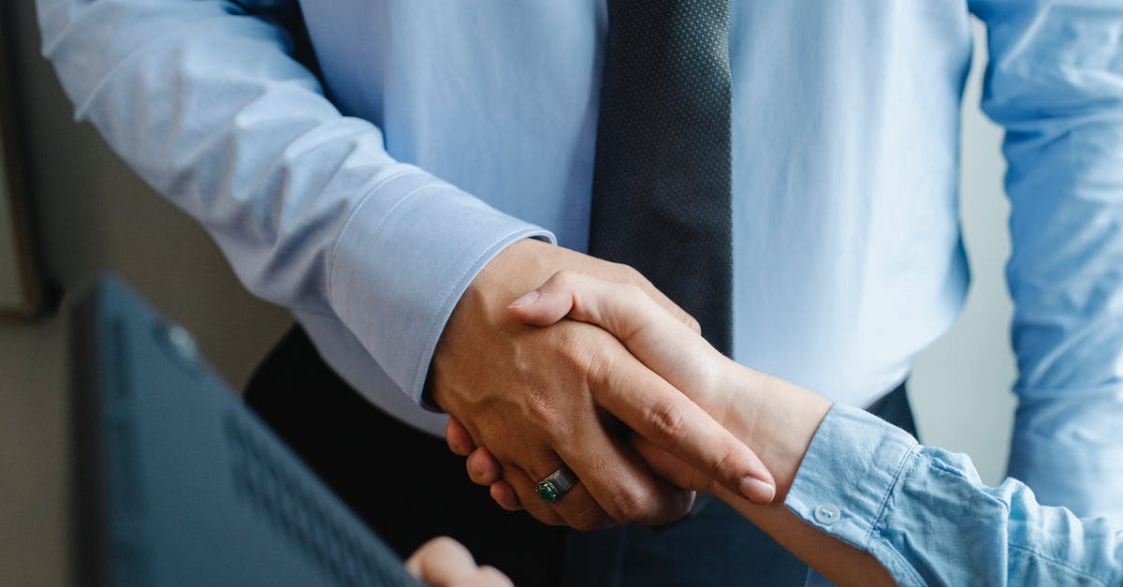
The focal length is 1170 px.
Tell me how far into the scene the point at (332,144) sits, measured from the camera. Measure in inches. 28.1 inches
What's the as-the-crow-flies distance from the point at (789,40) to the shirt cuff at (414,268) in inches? 10.7 inches
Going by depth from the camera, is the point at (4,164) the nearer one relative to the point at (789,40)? no
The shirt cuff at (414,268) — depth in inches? 26.3 inches
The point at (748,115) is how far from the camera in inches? 28.9 inches
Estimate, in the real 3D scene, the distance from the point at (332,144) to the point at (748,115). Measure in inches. 10.2 inches
